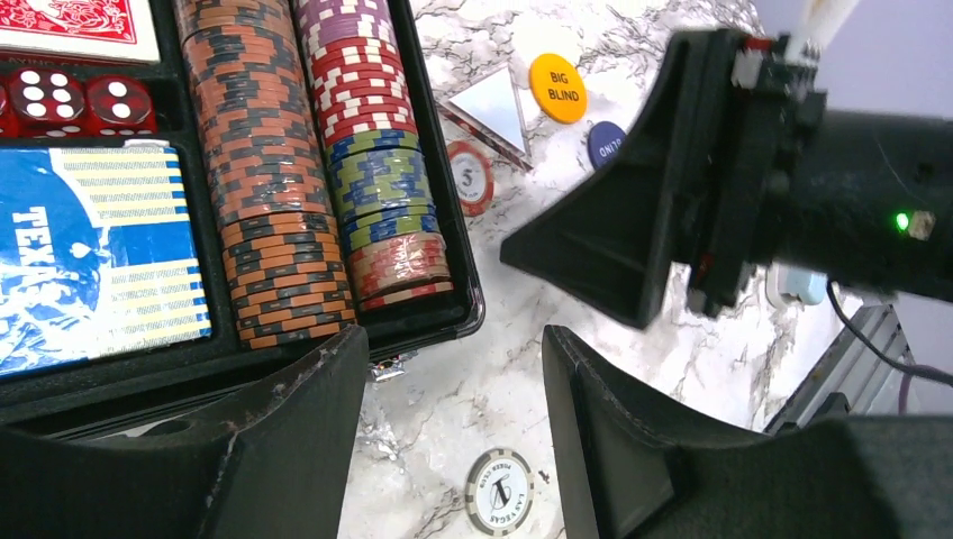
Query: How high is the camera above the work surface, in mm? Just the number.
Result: 209
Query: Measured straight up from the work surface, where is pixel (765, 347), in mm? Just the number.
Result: 0
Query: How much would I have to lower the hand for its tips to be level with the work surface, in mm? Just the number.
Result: 81
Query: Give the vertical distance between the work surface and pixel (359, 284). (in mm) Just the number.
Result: 32
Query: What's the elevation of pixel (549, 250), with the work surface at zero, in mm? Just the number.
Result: 57
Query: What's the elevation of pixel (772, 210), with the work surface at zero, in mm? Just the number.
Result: 139
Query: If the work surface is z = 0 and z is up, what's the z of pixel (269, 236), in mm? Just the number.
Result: 46
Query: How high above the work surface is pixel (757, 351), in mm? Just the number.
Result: 0
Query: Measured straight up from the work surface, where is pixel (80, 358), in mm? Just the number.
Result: 30
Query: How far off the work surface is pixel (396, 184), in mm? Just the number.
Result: 48
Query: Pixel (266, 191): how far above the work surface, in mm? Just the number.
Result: 47
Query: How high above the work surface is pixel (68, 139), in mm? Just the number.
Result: 22
